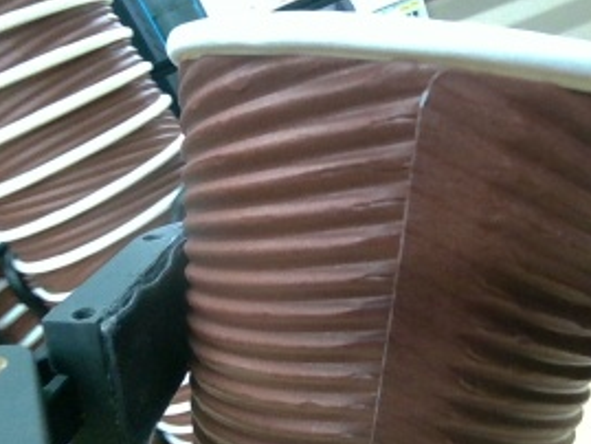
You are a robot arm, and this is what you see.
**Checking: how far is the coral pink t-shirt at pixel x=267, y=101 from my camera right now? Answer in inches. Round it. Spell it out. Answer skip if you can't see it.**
skip

**Check whether the distance from the camera to the spot at pixel x=165, y=348 is below 2.4 inches.**
nope

**Give the pixel coordinates of a single brown cup. Answer skip if you can't see it.**
x=407, y=275

**Could you figure out which of the spot at pixel x=51, y=34 and the spot at pixel x=306, y=379 is farther away?**
the spot at pixel x=51, y=34

